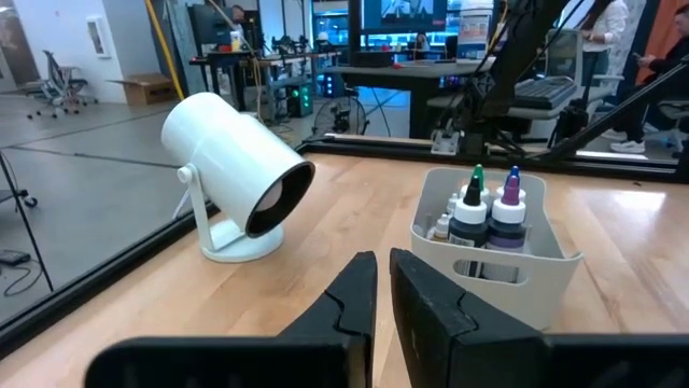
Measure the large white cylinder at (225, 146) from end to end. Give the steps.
Actual size: about 17.6 cm
Edge pixels: (179, 102), (291, 210)
Size in the image = sqrt((291 - 179)^2 + (210 - 102)^2) = 156 px
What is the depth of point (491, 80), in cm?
62.3
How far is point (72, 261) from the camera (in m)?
1.837
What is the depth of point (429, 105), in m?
1.097
